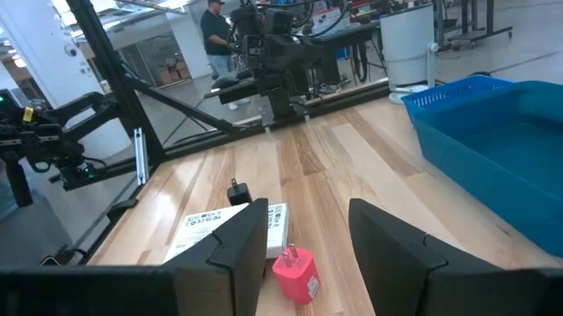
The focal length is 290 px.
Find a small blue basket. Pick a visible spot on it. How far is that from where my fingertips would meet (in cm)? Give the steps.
Where the fingertips would meet: pixel (310, 207), depth ≈ 10.9 cm
Small blue basket: pixel (441, 96), depth ≈ 53.5 cm
Ahead = object depth - fingertip depth = 53.5 - 10.9 = 42.6 cm
Right of the fingertips ≈ 28.9 cm
Down from the fingertips ≈ -13.8 cm
Straight-line distance = √(ahead² + right² + down²) = √(42.6² + 28.9² + (-13.8)²) = 53.3 cm
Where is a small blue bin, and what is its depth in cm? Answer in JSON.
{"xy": [491, 140], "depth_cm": 42.9}
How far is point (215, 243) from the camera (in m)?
0.069
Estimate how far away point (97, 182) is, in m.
0.800
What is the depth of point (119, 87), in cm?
69.1
